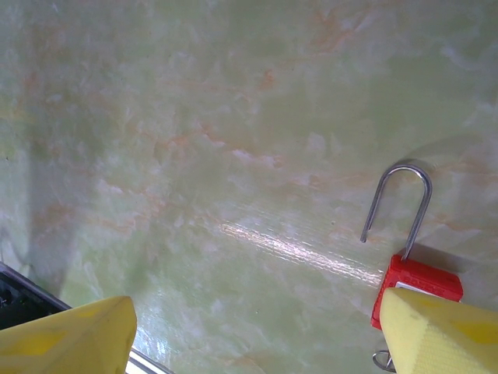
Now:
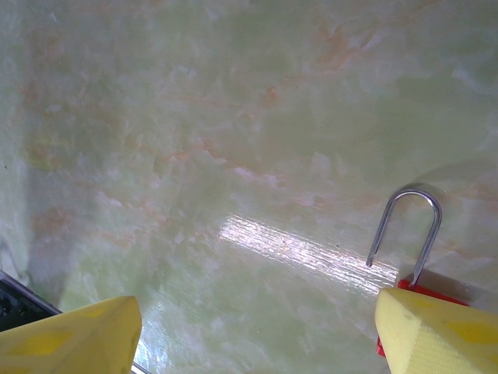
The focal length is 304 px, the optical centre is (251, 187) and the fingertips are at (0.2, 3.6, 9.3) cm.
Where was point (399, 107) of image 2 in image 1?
[390, 85]
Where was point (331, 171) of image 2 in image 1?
[325, 150]
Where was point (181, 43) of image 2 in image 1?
[181, 29]
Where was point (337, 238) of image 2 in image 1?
[332, 215]
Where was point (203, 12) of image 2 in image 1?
out of view
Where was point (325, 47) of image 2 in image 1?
[319, 29]
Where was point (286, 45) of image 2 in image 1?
[282, 29]
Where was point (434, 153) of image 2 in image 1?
[424, 129]
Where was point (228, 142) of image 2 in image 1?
[226, 125]
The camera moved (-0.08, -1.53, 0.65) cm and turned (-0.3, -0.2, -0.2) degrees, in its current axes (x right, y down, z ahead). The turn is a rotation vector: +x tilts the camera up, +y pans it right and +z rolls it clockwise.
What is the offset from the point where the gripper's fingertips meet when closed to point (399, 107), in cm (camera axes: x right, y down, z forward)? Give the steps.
In image 1: (390, 85)
Lens distortion: small
Corrected for the turn = (390, 85) rotated by (0.3, 0.2, 0.2) degrees = (392, 84)
Disparity in y = 84 - 107 = -23 px
Pixels from centre = 84 - 187 = -103 px
Depth = (focal length * move down - pixels from centre * move ahead) / disparity = (304 * (-1.53) - (-103) * 0.65) / (-23) = (-465.12 - (-66.95)) / (-23) = -398.17 / (-23) = 17.3 cm
Right of the camera = (x - centre x) * depth / focal length = (399 - 251) * 17.3 / 304 = 8.4 cm
Down from the camera = (y - centre y) * depth / focal length = (107 - 187) * 17.3 / 304 = -4.6 cm
From the fingertips = (right, down, depth) - fingertips = (8.4, -4.6, 17.3) - (0.2, 3.6, 9.3) = (8.2, -8.2, 8.0) cm
Would the fingertips close on that exact spot? no
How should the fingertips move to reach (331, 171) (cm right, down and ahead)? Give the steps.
In image 1: (325, 150)
Lens distortion: small
Corrected for the turn = (325, 150) rotated by (0.3, 0.2, 0.2) degrees = (326, 149)
Disparity in y = 149 - 171 = -22 px
Pixels from centre = 149 - 187 = -38 px
Depth = (focal length * move down - pixels from centre * move ahead) / disparity = (304 * (-1.53) - (-38) * 0.65) / (-22) = (-465.12 - (-24.7)) / (-22) = -440.42 / (-22) = 20.0 cm
Right of the camera = (x - centre x) * depth / focal length = (331 - 251) * 20.0 / 304 = 5.3 cm
Down from the camera = (y - centre y) * depth / focal length = (171 - 187) * 20.0 / 304 = -1.1 cm
From the fingertips = (right, down, depth) - fingertips = (5.3, -1.1, 20.0) - (0.2, 3.6, 9.3) = (5.1, -4.7, 10.7) cm
Would the fingertips close on that exact spot? no
